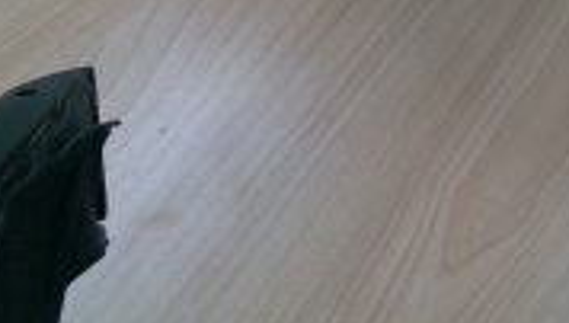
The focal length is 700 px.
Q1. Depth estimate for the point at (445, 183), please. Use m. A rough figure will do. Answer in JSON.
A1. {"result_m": 0.22}

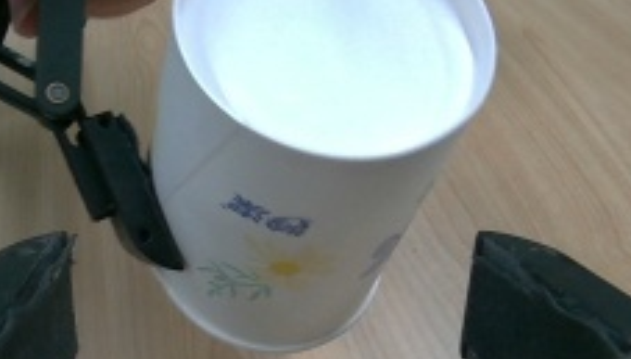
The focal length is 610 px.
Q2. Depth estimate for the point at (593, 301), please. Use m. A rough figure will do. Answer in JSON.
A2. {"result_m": 0.08}

